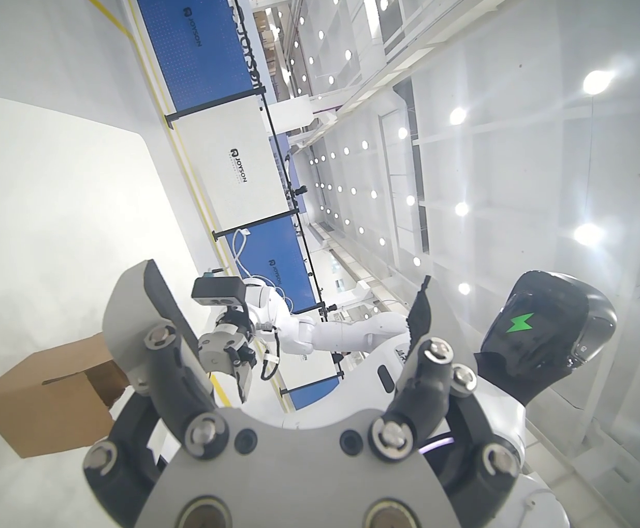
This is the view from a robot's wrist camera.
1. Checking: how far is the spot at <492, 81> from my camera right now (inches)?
145.8 in
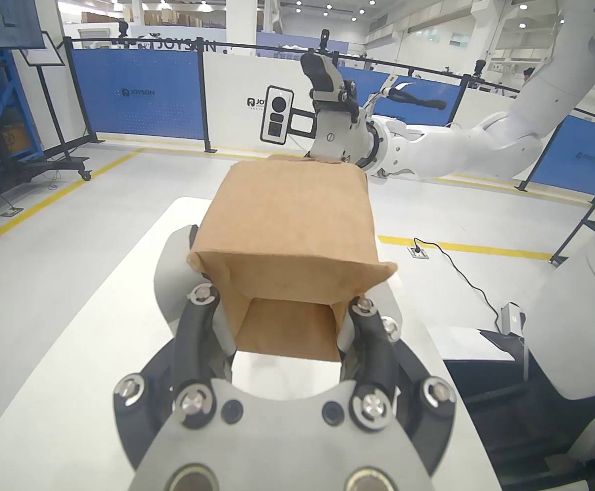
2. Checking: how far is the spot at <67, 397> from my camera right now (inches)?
9.7 in
